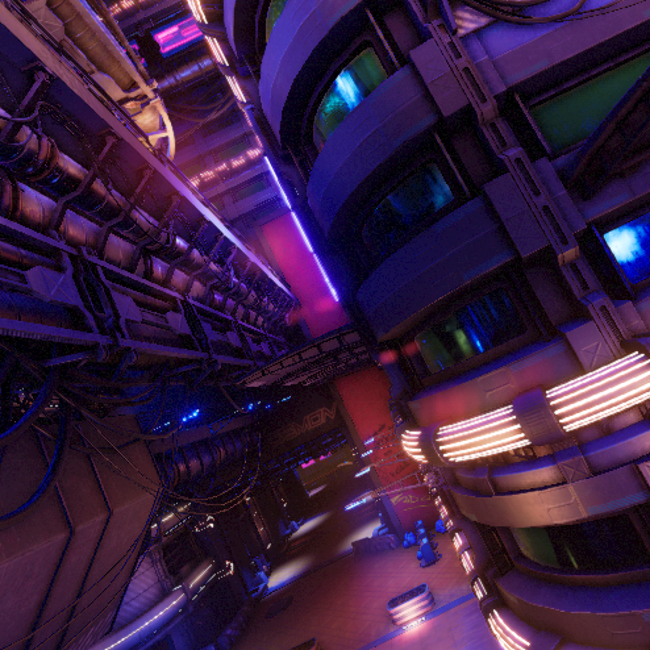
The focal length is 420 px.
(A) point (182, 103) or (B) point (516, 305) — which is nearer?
(B) point (516, 305)

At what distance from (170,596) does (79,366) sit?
2397cm

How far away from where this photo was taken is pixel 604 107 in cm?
827

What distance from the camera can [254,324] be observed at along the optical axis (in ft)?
80.8

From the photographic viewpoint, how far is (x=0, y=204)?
29.0ft

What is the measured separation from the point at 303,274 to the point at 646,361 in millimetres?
27727

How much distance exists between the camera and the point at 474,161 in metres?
8.08

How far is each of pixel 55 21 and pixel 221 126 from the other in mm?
34128

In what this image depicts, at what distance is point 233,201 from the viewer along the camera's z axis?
141ft

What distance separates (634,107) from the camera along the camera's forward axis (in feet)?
18.0

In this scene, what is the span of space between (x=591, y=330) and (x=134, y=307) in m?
10.4

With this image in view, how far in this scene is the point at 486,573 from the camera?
993cm

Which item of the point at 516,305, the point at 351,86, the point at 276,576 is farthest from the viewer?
the point at 276,576

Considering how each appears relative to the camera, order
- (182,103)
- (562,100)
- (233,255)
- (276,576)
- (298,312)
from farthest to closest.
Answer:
(182,103) → (276,576) → (298,312) → (233,255) → (562,100)

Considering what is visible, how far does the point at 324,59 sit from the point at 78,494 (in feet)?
39.7

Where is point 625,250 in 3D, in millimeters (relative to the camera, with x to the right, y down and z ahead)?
(5943, -1470, 7828)

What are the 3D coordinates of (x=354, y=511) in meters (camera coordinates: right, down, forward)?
(3.27, 19.58, 43.74)

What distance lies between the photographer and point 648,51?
8274 mm

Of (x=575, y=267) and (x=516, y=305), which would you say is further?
(x=516, y=305)

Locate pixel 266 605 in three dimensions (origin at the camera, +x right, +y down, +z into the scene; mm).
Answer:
(-4121, 20397, 30626)

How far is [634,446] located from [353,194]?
728cm

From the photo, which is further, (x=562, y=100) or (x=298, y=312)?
(x=298, y=312)

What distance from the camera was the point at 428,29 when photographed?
313 inches
